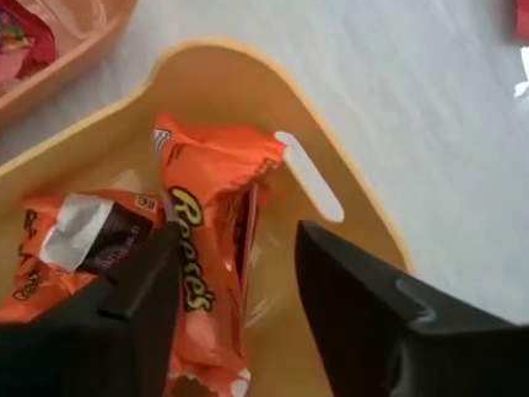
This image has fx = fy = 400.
1. Is the orange candy packet at 206,220 positioned to the left or right of the gripper in this frame?
A) right B) left
B
2. How much lateral travel brings the tool tip in line with the yellow tray at 220,54?
left 0.3 inches
3. the depth at the orange candy packet at 206,220?
A) 2.3 inches B) 4.0 inches
B
